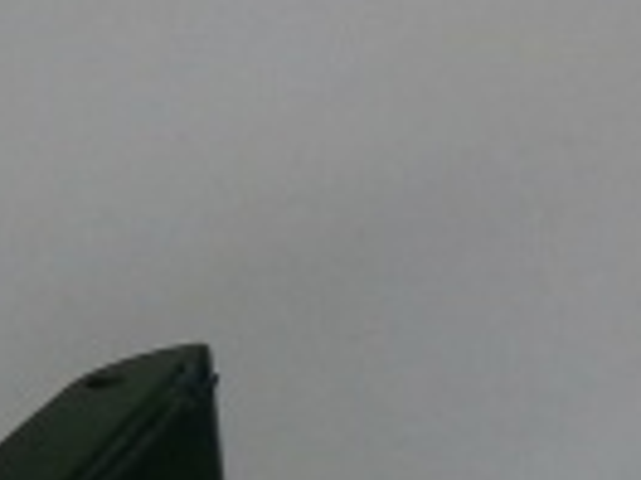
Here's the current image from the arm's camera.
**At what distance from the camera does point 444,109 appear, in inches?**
about 7.3 in

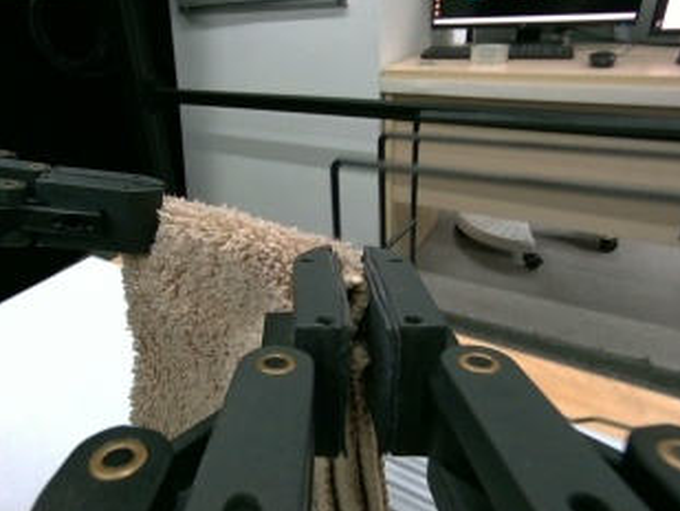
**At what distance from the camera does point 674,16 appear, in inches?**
about 53.5 in

